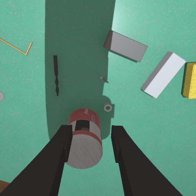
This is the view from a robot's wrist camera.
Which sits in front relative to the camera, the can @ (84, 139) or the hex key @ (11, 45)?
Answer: The can is closer.
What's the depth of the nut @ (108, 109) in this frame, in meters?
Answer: I'd say 0.345 meters.
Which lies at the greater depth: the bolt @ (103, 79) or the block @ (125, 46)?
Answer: The bolt is further away.
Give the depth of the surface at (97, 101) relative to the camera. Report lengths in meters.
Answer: The surface at (97, 101) sits about 0.342 meters away.
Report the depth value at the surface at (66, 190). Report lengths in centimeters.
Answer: Its depth is about 43.8 centimeters.
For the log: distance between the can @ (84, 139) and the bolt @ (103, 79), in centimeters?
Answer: The distance is about 13.4 centimeters.
